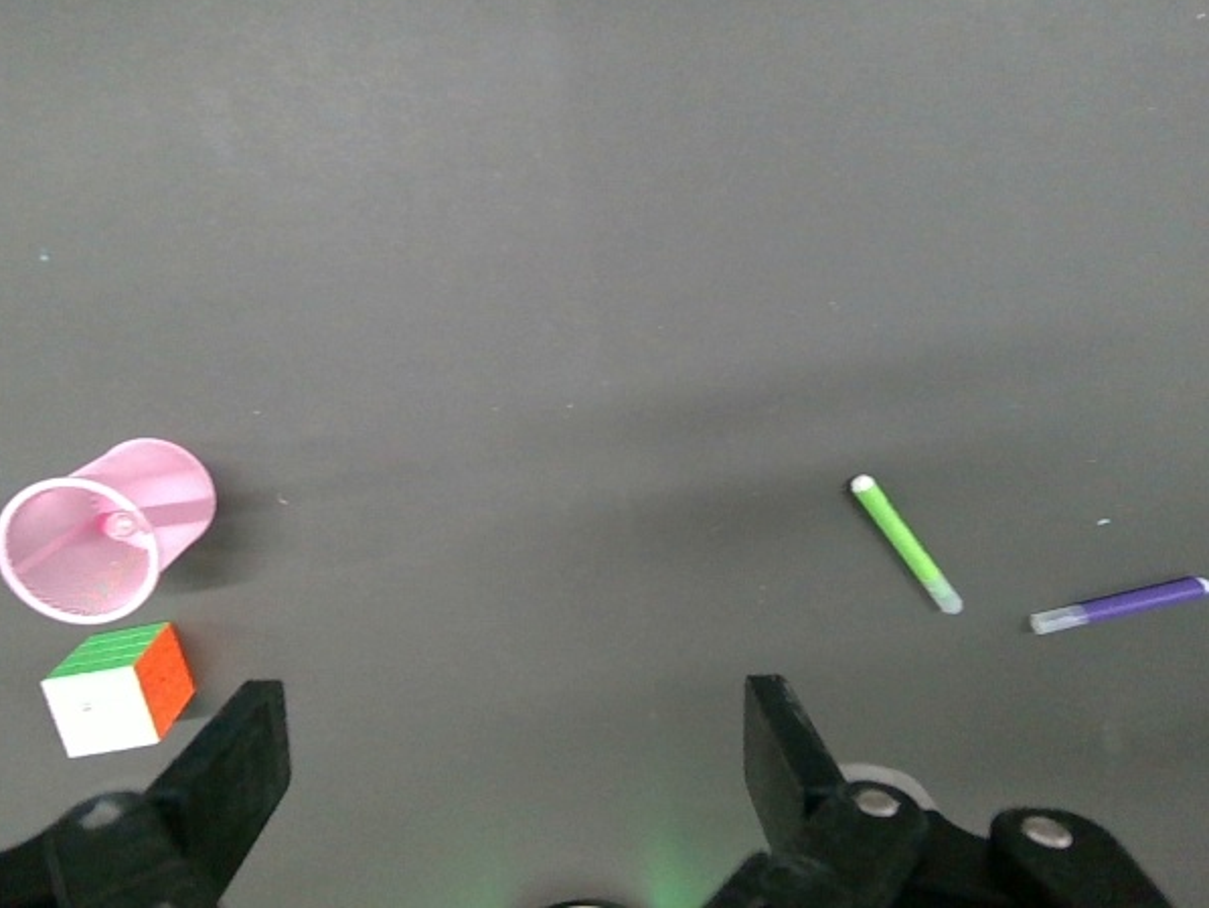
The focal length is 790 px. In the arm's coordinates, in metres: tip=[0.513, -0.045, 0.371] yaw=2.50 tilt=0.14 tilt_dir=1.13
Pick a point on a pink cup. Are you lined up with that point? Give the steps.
Pink cup: at (86, 542)
Spot straight below the gripper: (535, 396)
Error right in the picture ≈ -0.289 m
Error up in the picture ≈ -0.080 m
Picture right, in the arm's axes = (cos(yaw), sin(yaw)) = (cos(2.50), sin(2.50)) = (-0.801, 0.598)
Picture up, in the arm's axes = (-sin(yaw), cos(yaw)) = (-0.598, -0.801)
Move = error right × picture right + error up × picture up = -0.289 × (-0.801, 0.598) + (-0.080) × (-0.598, -0.801) = (0.279, -0.109) m
New position = tip + move = (0.513, -0.045) + (0.279, -0.109) = (0.792, -0.154) m
Distance to move = √(0.279² + (-0.109)²) = 0.300 m
Lined up (within 0.02 m)? 0.300 ≥ 0.02, so no
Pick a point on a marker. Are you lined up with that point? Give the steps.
Marker: at (865, 487)
Spot straight below the gripper: (535, 396)
Error right in the picture ≈ 0.228 m
Error up in the picture ≈ -0.068 m
Picture right, in the arm's axes = (cos(yaw), sin(yaw)) = (cos(2.50), sin(2.50)) = (-0.801, 0.598)
Picture up, in the arm's axes = (-sin(yaw), cos(yaw)) = (-0.598, -0.801)
Move = error right × picture right + error up × picture up = 0.228 × (-0.801, 0.598) + (-0.068) × (-0.598, -0.801) = (-0.142, 0.191) m
New position = tip + move = (0.513, -0.045) + (-0.142, 0.191) = (0.371, 0.146) m
Distance to move = √((-0.142)² + 0.191²) = 0.238 m
Lined up (within 0.02 m)? 0.238 ≥ 0.02, so no
